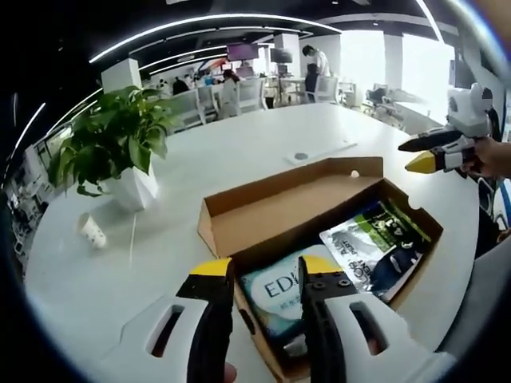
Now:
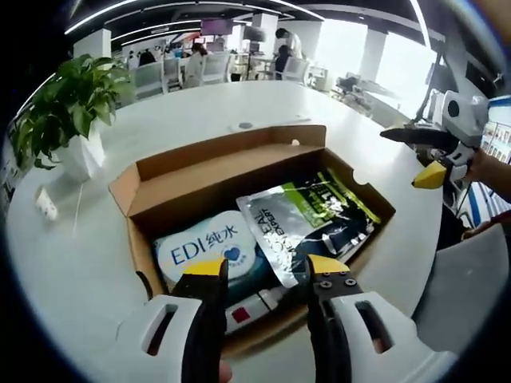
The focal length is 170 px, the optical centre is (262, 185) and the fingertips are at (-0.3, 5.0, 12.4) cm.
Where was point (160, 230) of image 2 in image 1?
[246, 265]
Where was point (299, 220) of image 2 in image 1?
[372, 247]
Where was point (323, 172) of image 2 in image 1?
[385, 202]
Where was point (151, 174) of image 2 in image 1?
[220, 210]
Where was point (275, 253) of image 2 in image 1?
[358, 278]
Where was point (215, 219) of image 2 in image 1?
[303, 254]
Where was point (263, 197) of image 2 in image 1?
[341, 230]
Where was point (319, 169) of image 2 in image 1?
[379, 198]
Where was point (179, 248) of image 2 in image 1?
[273, 282]
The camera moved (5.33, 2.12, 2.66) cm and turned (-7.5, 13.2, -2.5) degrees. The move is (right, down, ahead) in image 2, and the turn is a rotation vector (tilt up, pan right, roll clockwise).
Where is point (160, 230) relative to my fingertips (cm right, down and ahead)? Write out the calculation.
Match in image 1: (246, 265)
Lens distortion: too large to triangulate
Estimated depth ≈ 16.3 cm
Right of the camera ≈ -11.7 cm
Down from the camera ≈ 5.1 cm
Offset = (right, down, depth) - fingertips = (-11.7, 5.1, 16.3) - (-0.3, 5.0, 12.4) = (-11.4, 0.1, 3.9) cm
Would closing now pinch that exact spot? no
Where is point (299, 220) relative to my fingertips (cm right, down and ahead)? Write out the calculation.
Match in image 1: (372, 247)
Lens distortion: too large to triangulate
Estimated depth ≈ 18.9 cm
Right of the camera = (x - centre x) * depth / focal length = (299 - 262) * 18.9 / 170 = 4.1 cm
Down from the camera = (y - centre y) * depth / focal length = (220 - 185) * 18.9 / 170 = 3.9 cm
Offset = (right, down, depth) - fingertips = (4.1, 3.9, 18.9) - (-0.3, 5.0, 12.4) = (4.4, -1.1, 6.5) cm
Would closing now pinch that exact spot? no
